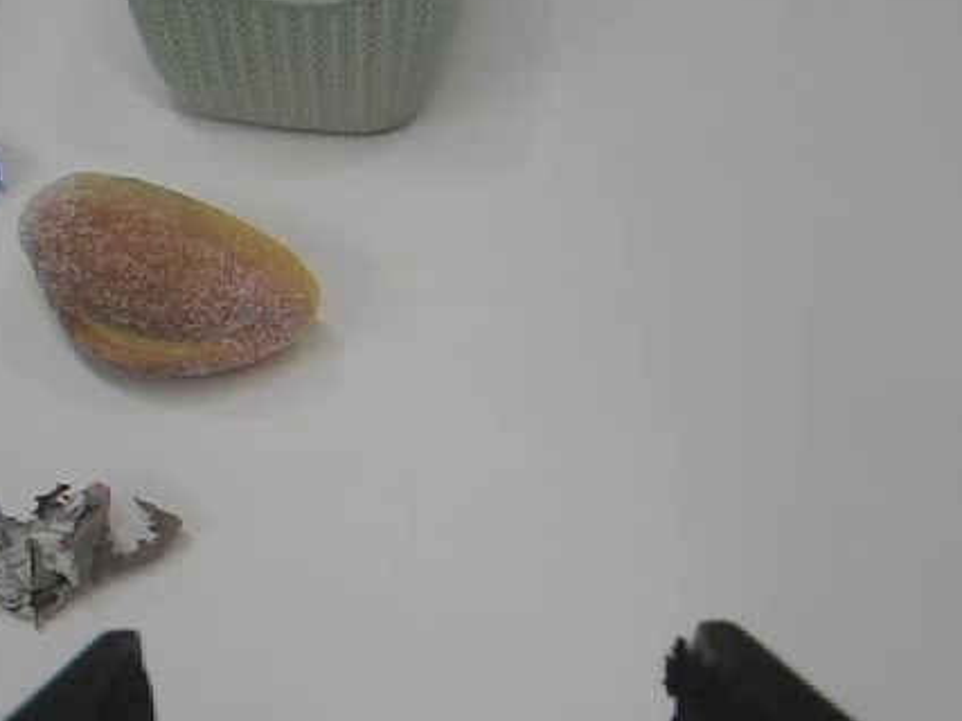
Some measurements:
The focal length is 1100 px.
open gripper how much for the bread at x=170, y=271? 66 millimetres
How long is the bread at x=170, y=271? 107 millimetres
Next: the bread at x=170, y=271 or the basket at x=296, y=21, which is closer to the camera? the bread
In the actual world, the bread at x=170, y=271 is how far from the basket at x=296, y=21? 134 millimetres
